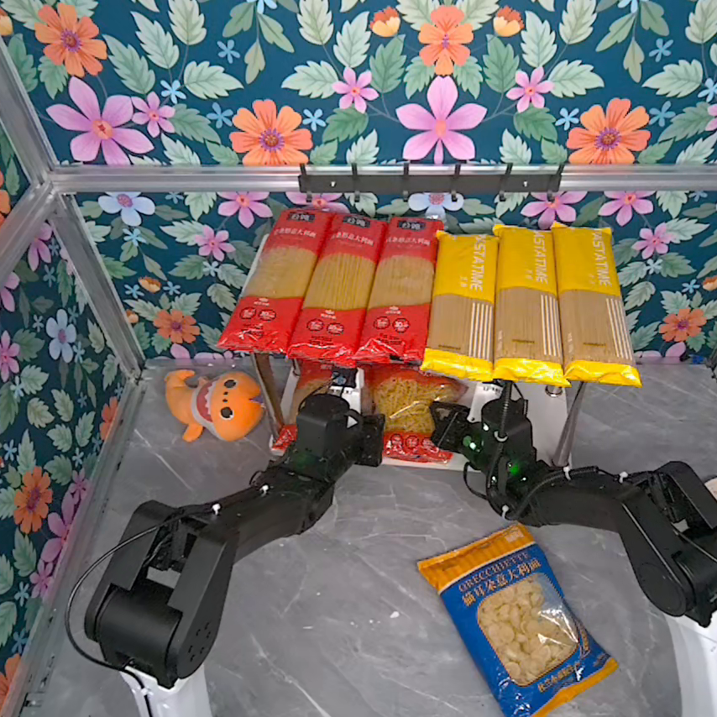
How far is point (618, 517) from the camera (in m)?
0.597
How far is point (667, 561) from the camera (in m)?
0.565
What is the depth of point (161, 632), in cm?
49.1
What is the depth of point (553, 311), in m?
0.778
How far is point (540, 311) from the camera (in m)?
0.771
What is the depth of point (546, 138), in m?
0.918
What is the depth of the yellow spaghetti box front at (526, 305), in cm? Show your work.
Real span: about 8.5 cm
Edges: (493, 305), (559, 305)
Span in pixels = 559 - 493 = 66 px
Focal length: about 610 px
Distance from the camera = focal length * real span / span in pixels = 610 * 8.5 / 66 = 78.6 cm
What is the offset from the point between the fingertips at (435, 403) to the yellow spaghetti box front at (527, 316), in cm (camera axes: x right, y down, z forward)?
10.1, -10.3, -23.9
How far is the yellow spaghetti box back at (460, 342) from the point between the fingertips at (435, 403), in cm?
27.3
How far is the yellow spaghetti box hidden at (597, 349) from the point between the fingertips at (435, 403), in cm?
33.5
